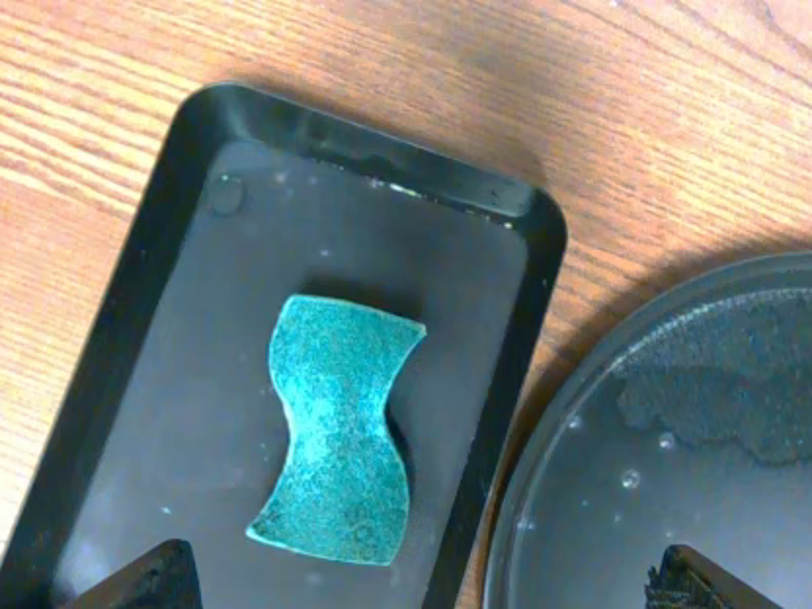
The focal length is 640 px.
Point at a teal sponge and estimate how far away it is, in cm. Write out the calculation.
Position in the image: (332, 516)
Edge pixels: (323, 557), (353, 305)
Size in pixels = √((353 − 323)² + (557 − 305)²) = 254 px
Real size ≈ 11.2 cm
Depth = focal length × real size / size in pixels = 640 × 11.2 / 254 = 28.2 cm
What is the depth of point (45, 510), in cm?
27.5
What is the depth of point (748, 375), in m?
0.333
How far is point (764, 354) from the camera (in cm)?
33.5
